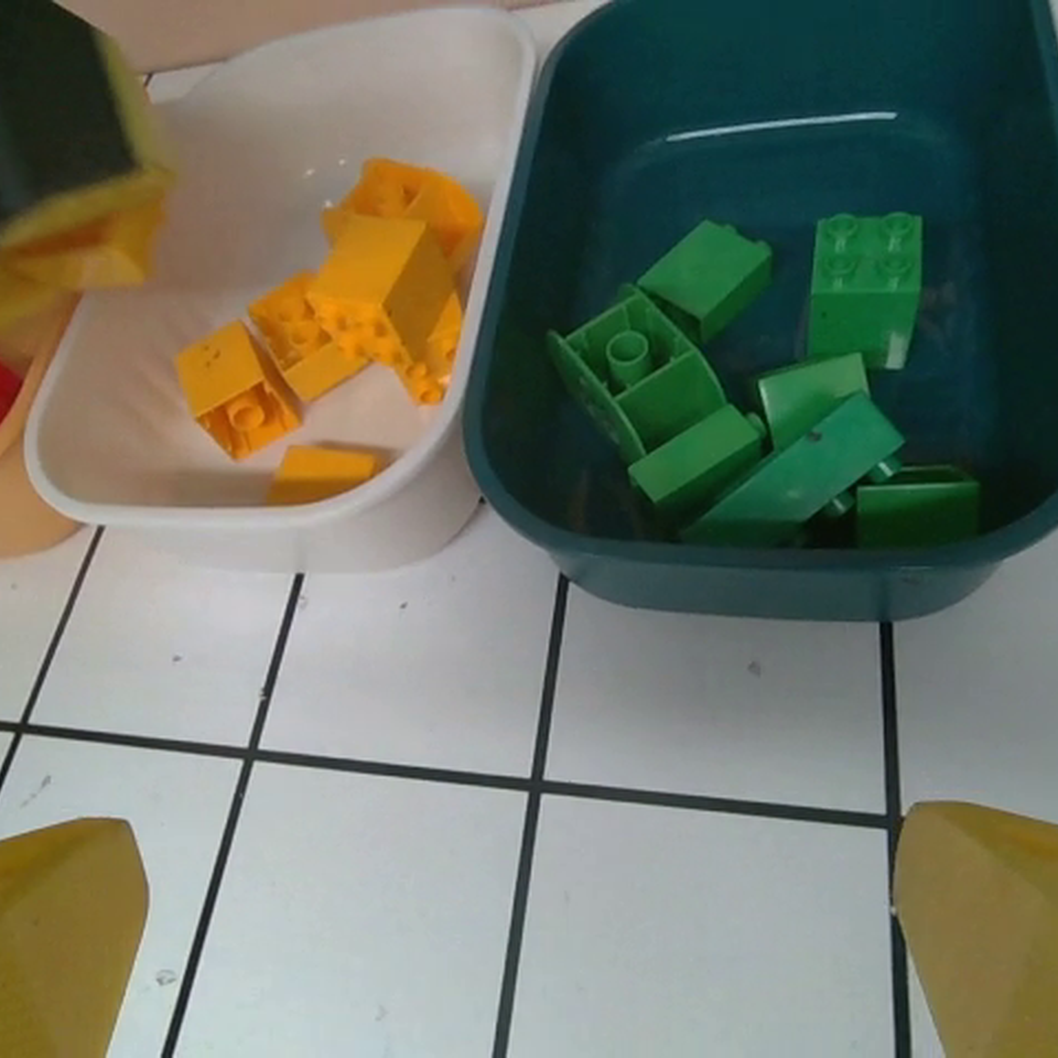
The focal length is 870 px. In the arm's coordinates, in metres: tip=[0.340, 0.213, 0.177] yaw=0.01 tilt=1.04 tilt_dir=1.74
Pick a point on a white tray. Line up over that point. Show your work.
White tray: at (272, 137)
Going straight down, the gripper lands at: (677, 988)
Error right in the image ≈ -0.139 m
Error up in the image ≈ 0.350 m
Image right, in the arm's axes = (cos(yaw), sin(yaw)) = (cos(0.01), sin(0.01)) = (1.000, 0.010)
Image up, in the arm's axes = (-sin(yaw), cos(yaw)) = (-0.010, 1.000)
Move = error right × image right + error up × image up = -0.139 × (1.000, 0.010) + 0.350 × (-0.010, 1.000) = (-0.143, 0.349) m
New position = tip + move = (0.340, 0.213) + (-0.143, 0.349) = (0.197, 0.562) m
Distance to move = √((-0.143)² + 0.349²) = 0.377 m
Lined up before the move (within 0.02 m)? 0.377 ≥ 0.02, so no
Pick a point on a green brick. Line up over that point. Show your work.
Green brick: at (865, 287)
Going straight down, the gripper lands at: (677, 988)
Error right in the image ≈ 0.084 m
Error up in the image ≈ 0.185 m
Image right, in the arm's axes = (cos(yaw), sin(yaw)) = (cos(0.01), sin(0.01)) = (1.000, 0.010)
Image up, in the arm's axes = (-sin(yaw), cos(yaw)) = (-0.010, 1.000)
Move = error right × image right + error up × image up = 0.084 × (1.000, 0.010) + 0.185 × (-0.010, 1.000) = (0.082, 0.186) m
New position = tip + move = (0.340, 0.213) + (0.082, 0.186) = (0.422, 0.399) m
Distance to move = √(0.082² + 0.186²) = 0.203 m
Lined up before the move (within 0.02 m)? 0.203 ≥ 0.02, so no
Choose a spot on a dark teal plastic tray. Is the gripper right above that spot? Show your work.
Dark teal plastic tray: at (768, 120)
Going straight down, the gripper lands at: (677, 988)
Error right in the image ≈ 0.076 m
Error up in the image ≈ 0.312 m
Image right, in the arm's axes = (cos(yaw), sin(yaw)) = (cos(0.01), sin(0.01)) = (1.000, 0.010)
Image up, in the arm's axes = (-sin(yaw), cos(yaw)) = (-0.010, 1.000)
Move = error right × image right + error up × image up = 0.076 × (1.000, 0.010) + 0.312 × (-0.010, 1.000) = (0.073, 0.313) m
New position = tip + move = (0.340, 0.213) + (0.073, 0.313) = (0.413, 0.526) m
Distance to move = √(0.073² + 0.313²) = 0.321 m
Lined up (within 0.02 m)? 0.321 ≥ 0.02, so no
